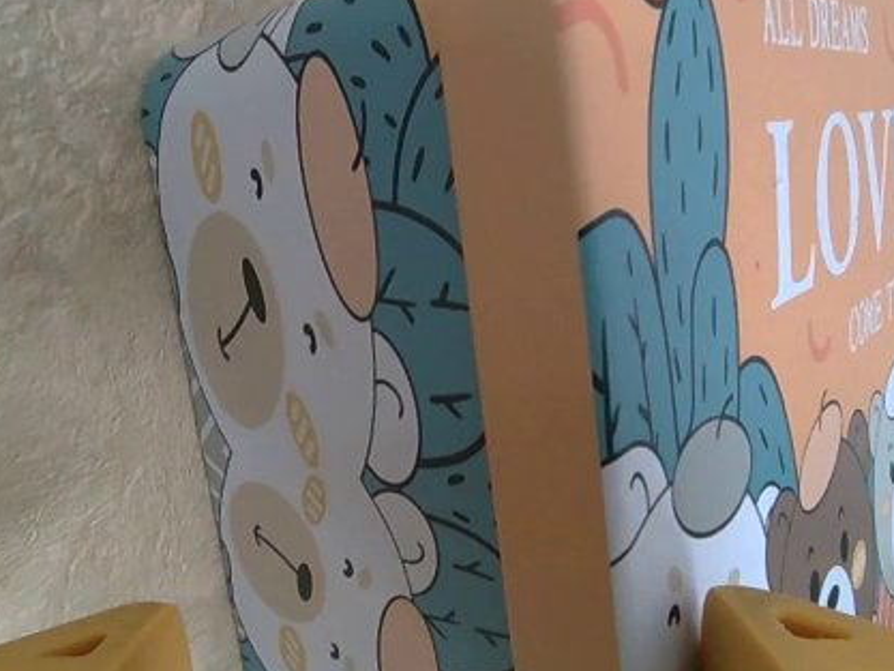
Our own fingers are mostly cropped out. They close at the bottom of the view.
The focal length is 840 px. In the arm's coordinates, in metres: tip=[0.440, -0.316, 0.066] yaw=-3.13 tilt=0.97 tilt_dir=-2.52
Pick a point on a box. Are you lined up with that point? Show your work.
Box: at (558, 215)
Going straight down, the gripper lands at: (443, 643)
Offset right in the picture ≈ -0.007 m (as if seen from straight overhead; perspective puts the point's pixel right of the landing spot)
Offset up in the picture ≈ 0.044 m
Picture right, in the arm's axes = (cos(yaw), sin(yaw)) = (cos(-3.13), sin(-3.13)) = (-1.000, -0.012)
Picture up, in the arm's axes = (-sin(yaw), cos(yaw)) = (0.012, -1.000)
Move = offset right × picture right + offset up × picture up = -0.007 × (-1.000, -0.012) + 0.044 × (0.012, -1.000) = (0.008, -0.044) m
Target = tip + move = (0.440, -0.316) + (0.008, -0.044) = (0.448, -0.360) m
Distance to move = √(0.008² + (-0.044)²) = 0.045 m
Lined up (within 0.02 m)? 0.045 ≥ 0.02, so no
